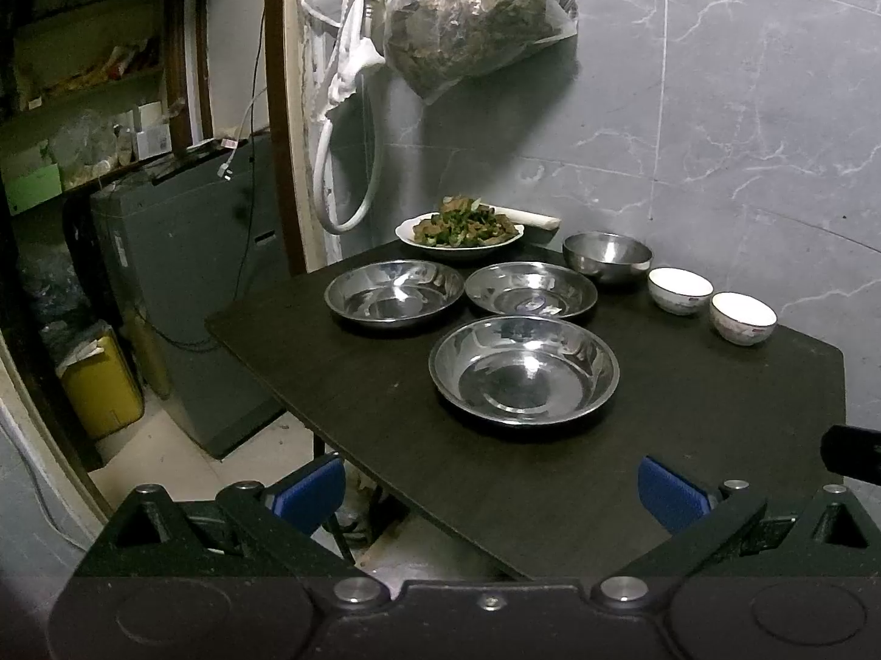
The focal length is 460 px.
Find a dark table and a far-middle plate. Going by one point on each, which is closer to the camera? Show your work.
Dark table: pixel (548, 496), depth ≈ 26.9 cm
Far-middle plate: pixel (531, 290), depth ≈ 55.7 cm
Compare the depths: 26.9 < 55.7
Answer: dark table
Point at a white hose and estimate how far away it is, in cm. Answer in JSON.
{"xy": [320, 162], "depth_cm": 69.0}
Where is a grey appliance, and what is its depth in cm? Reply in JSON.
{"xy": [183, 271], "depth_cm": 96.2}
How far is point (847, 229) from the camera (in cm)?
42.3
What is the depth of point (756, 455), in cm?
29.5
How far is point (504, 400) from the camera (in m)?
0.348
